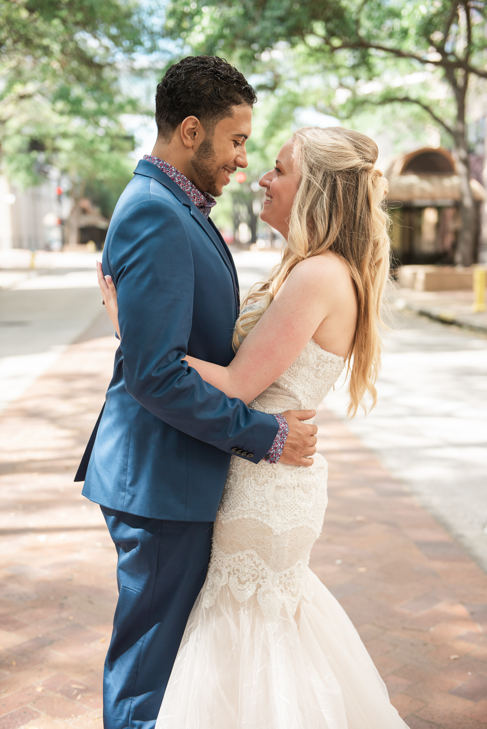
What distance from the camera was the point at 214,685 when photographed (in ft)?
6.71

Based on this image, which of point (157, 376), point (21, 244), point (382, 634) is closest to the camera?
point (157, 376)

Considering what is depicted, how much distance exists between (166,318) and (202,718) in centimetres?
123

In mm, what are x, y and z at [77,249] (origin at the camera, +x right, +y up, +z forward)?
(-15426, 10642, 62125)

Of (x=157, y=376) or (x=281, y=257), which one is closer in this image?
(x=157, y=376)

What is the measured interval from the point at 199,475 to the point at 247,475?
10.0 inches

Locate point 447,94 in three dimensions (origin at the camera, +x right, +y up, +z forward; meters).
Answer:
(9.31, 12.33, 30.58)

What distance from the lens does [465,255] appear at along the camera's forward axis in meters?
22.3

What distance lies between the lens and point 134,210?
1.76m

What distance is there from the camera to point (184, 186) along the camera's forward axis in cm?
195

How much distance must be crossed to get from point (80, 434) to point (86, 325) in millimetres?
8355

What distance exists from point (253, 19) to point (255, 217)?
2109 inches

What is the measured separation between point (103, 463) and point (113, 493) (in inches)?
4.1

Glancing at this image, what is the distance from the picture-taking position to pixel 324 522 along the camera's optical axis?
180 inches

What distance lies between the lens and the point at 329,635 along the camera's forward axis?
227 cm

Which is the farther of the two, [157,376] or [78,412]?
[78,412]

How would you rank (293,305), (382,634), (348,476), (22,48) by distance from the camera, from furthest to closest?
(22,48) → (348,476) → (382,634) → (293,305)

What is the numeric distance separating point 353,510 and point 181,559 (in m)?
3.07

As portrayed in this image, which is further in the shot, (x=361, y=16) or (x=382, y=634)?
(x=361, y=16)

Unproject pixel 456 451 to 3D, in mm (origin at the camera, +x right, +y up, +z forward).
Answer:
(1980, -813, 6227)

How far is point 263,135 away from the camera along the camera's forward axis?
90.9ft

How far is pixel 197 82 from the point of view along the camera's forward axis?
185 cm

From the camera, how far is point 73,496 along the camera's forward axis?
5.10m
